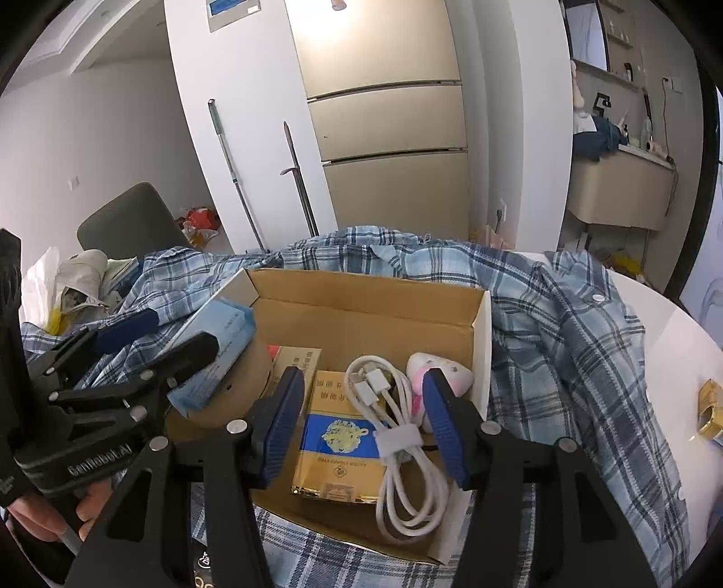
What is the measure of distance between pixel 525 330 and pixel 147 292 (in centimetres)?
45.6

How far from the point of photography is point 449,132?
0.78m

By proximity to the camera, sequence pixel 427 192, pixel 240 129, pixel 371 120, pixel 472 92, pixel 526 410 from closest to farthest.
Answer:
pixel 526 410 < pixel 371 120 < pixel 427 192 < pixel 472 92 < pixel 240 129

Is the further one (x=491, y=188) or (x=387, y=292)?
(x=491, y=188)

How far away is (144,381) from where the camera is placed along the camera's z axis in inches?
3.51

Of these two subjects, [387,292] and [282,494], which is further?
[387,292]

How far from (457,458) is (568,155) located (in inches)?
49.49

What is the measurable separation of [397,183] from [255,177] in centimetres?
96.7

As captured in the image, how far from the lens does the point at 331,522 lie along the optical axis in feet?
0.40

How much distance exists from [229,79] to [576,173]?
181.1 cm

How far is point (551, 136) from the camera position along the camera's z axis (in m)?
0.75

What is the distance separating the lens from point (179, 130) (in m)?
2.18

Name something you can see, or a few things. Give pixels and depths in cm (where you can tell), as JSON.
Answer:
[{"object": "white round table", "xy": [668, 343]}, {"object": "coiled white cable", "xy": [398, 434]}, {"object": "grey chair", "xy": [131, 222], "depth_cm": 62.4}, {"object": "blue plaid shirt", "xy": [564, 343], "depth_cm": 15.8}, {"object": "light blue tissue pack", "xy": [221, 358]}, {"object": "open cardboard box", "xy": [361, 308], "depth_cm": 25.0}]

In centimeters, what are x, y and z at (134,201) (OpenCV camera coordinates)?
(-72.2, -32.2, 62.5)

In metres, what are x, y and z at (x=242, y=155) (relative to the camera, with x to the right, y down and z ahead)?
(-0.688, -0.853, 1.351)

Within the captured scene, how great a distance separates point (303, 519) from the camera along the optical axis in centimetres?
11.7

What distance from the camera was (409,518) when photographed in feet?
0.37

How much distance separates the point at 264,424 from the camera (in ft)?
0.25
